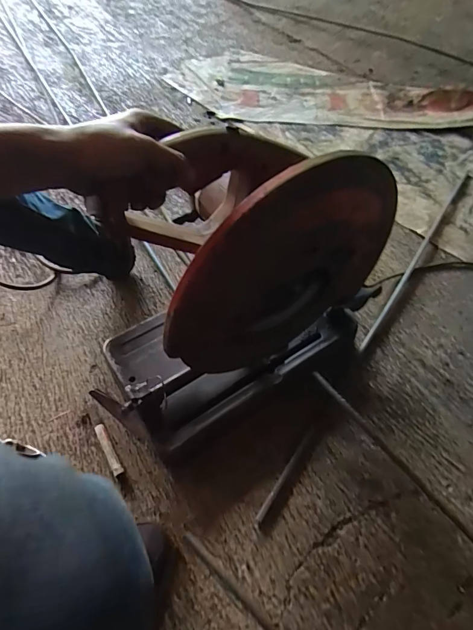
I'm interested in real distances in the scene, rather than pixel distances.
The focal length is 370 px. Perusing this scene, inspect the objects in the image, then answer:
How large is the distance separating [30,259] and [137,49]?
1342 mm

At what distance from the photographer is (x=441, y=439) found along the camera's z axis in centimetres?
69.4

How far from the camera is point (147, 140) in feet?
1.047

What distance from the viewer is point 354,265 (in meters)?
0.540

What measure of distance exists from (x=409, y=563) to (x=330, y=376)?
0.314 meters

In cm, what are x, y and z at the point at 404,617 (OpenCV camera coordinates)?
(24.6, 44.3, 54.2)

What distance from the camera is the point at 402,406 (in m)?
0.726

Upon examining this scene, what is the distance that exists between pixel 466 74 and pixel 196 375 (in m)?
1.694

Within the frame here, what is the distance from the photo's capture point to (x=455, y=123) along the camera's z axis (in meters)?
1.328

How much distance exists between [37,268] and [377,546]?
3.009 ft

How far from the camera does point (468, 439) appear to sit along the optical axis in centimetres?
69.5

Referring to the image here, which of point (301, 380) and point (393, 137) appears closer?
point (301, 380)

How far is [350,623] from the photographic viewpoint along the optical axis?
0.532 metres

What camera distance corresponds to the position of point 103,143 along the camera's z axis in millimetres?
308

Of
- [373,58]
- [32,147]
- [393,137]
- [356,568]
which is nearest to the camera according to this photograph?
[32,147]

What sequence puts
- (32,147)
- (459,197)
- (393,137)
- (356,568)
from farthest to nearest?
(393,137), (459,197), (356,568), (32,147)

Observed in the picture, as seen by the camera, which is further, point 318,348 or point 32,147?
point 318,348

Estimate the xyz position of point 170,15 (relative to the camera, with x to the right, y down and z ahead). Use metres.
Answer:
(-0.332, -1.507, 1.862)

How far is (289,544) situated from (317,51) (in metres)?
1.937

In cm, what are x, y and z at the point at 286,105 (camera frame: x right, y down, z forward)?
(19.2, -79.8, 140.9)

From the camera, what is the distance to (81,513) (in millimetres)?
135

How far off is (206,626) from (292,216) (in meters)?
0.573

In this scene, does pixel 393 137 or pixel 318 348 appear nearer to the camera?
pixel 318 348
